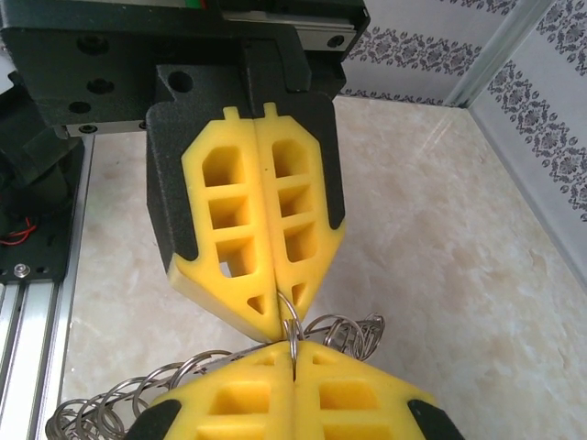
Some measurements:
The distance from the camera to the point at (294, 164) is 10.9 cm.
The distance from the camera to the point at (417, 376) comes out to 41.1 cm.
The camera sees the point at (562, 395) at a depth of 44.6 cm.
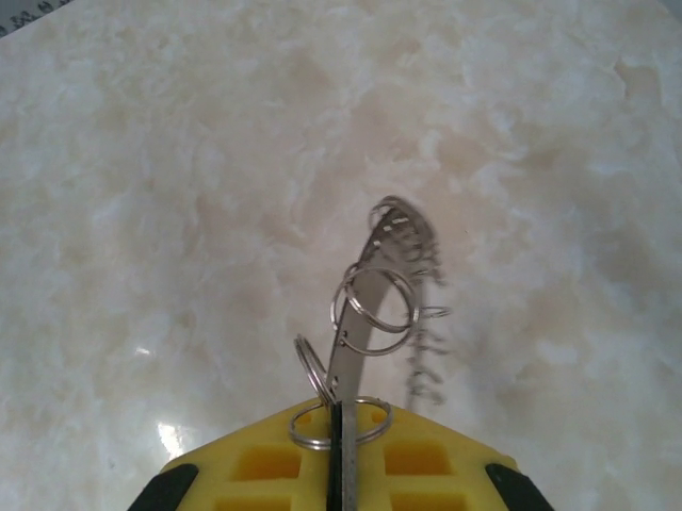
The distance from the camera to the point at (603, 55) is 32.1 cm.
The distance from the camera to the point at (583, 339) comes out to 27.0 cm.
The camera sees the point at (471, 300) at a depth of 28.7 cm.
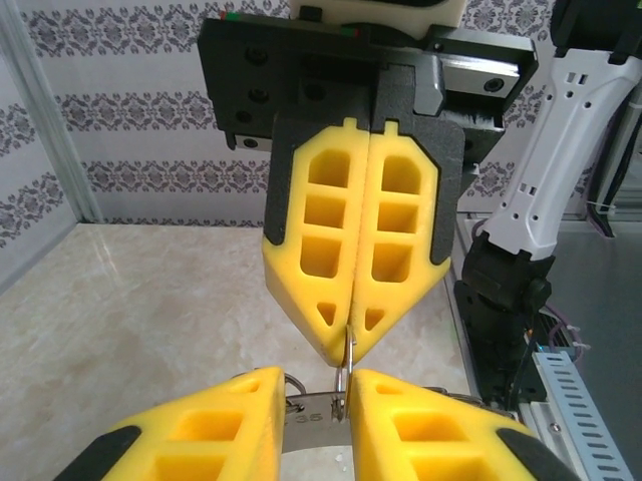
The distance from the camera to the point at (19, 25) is 66.5 cm.
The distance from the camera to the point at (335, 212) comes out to 10.9 cm.
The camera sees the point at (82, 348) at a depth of 52.9 cm.
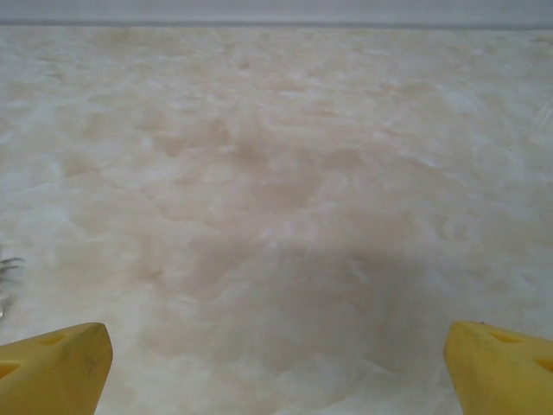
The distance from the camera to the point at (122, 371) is 21.0 cm.
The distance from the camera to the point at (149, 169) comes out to 30.5 cm.
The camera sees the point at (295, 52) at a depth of 39.5 cm.
